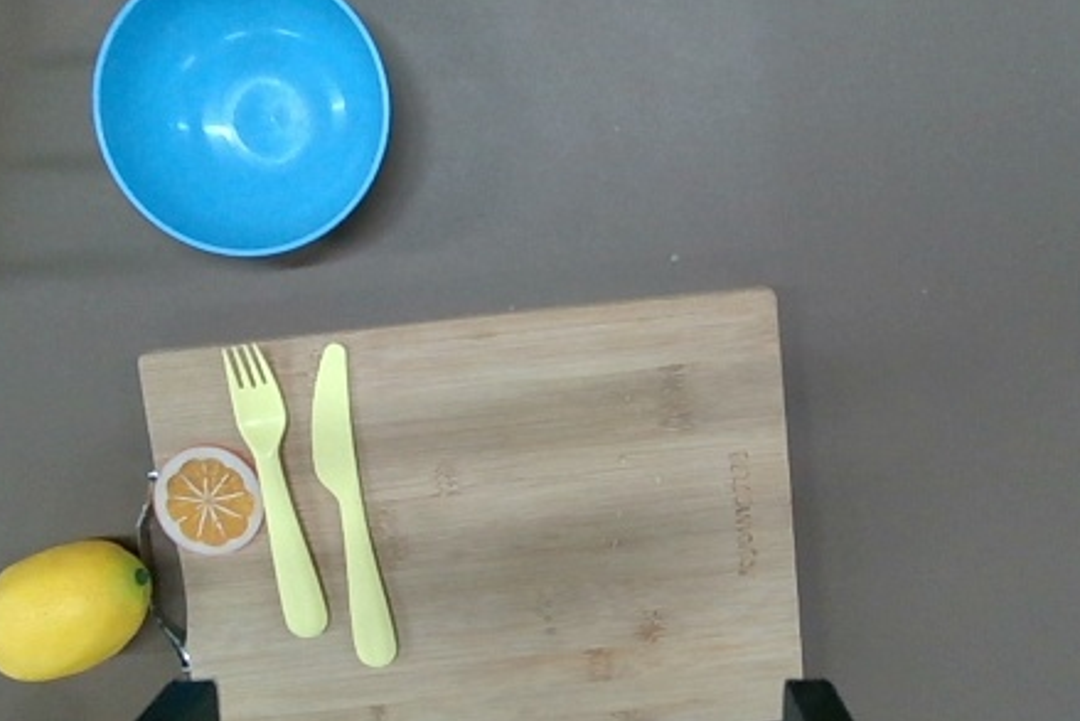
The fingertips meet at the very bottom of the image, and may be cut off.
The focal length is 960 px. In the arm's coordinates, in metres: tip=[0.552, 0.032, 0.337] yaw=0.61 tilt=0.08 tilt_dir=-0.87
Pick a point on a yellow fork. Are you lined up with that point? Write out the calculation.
Yellow fork: pixel (269, 490)
Going straight down, the gripper lands at: (539, 357)
Error right in the image ~ -0.141 m
Error up in the image ~ -0.065 m
Image right, in the arm's axes = (cos(yaw), sin(yaw)) = (cos(0.61), sin(0.61)) = (0.820, 0.573)
Image up, in the arm's axes = (-sin(yaw), cos(yaw)) = (-0.573, 0.820)
Move = error right * image right + error up * image up = -0.141 * (0.820, 0.573) + (-0.065) * (-0.573, 0.820) = (-0.078, -0.134) m
Target = tip + move = (0.552, 0.032) + (-0.078, -0.134) = (0.474, -0.102) m
Distance to move = sqrt((-0.078)**2 + (-0.134)**2) = 0.155 m
Lined up (within 0.02 m)? 0.155 >= 0.02, so no
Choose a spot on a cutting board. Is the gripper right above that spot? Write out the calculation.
Cutting board: pixel (557, 500)
Going straight down, the gripper lands at: (539, 357)
Error right in the image ~ 0.008 m
Error up in the image ~ -0.076 m
Image right, in the arm's axes = (cos(yaw), sin(yaw)) = (cos(0.61), sin(0.61)) = (0.820, 0.573)
Image up, in the arm's axes = (-sin(yaw), cos(yaw)) = (-0.573, 0.820)
Move = error right * image right + error up * image up = 0.008 * (0.820, 0.573) + (-0.076) * (-0.573, 0.820) = (0.050, -0.058) m
Target = tip + move = (0.552, 0.032) + (0.050, -0.058) = (0.602, -0.026) m
Distance to move = sqrt(0.050**2 + (-0.058)**2) = 0.077 m
Lined up (within 0.02 m)? 0.077 >= 0.02, so no
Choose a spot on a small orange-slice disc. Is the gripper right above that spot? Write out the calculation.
Small orange-slice disc: pixel (212, 495)
Going straight down, the gripper lands at: (539, 357)
Error right in the image ~ -0.170 m
Error up in the image ~ -0.068 m
Image right, in the arm's axes = (cos(yaw), sin(yaw)) = (cos(0.61), sin(0.61)) = (0.820, 0.573)
Image up, in the arm's axes = (-sin(yaw), cos(yaw)) = (-0.573, 0.820)
Move = error right * image right + error up * image up = -0.170 * (0.820, 0.573) + (-0.068) * (-0.573, 0.820) = (-0.100, -0.153) m
Target = tip + move = (0.552, 0.032) + (-0.100, -0.153) = (0.452, -0.121) m
Distance to move = sqrt((-0.100)**2 + (-0.153)**2) = 0.183 m
Lined up (within 0.02 m)? 0.183 >= 0.02, so no
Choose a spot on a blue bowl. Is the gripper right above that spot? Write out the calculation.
Blue bowl: pixel (244, 107)
Going straight down, the gripper lands at: (539, 357)
Error right in the image ~ -0.142 m
Error up in the image ~ 0.129 m
Image right, in the arm's axes = (cos(yaw), sin(yaw)) = (cos(0.61), sin(0.61)) = (0.820, 0.573)
Image up, in the arm's axes = (-sin(yaw), cos(yaw)) = (-0.573, 0.820)
Move = error right * image right + error up * image up = -0.142 * (0.820, 0.573) + 0.129 * (-0.573, 0.820) = (-0.190, 0.024) m
Target = tip + move = (0.552, 0.032) + (-0.190, 0.024) = (0.362, 0.056) m
Distance to move = sqrt((-0.190)**2 + 0.024**2) = 0.192 m
Lined up (within 0.02 m)? 0.192 >= 0.02, so no
